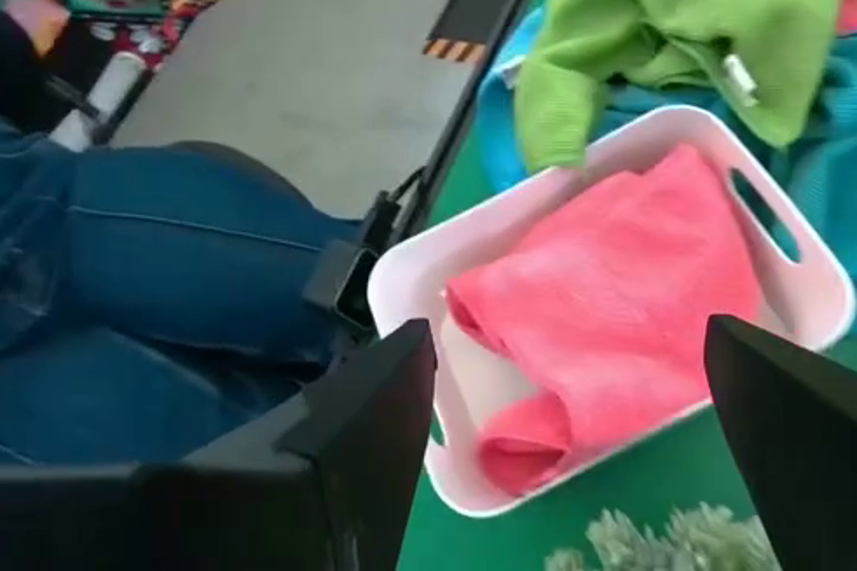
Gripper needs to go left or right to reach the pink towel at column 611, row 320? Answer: right
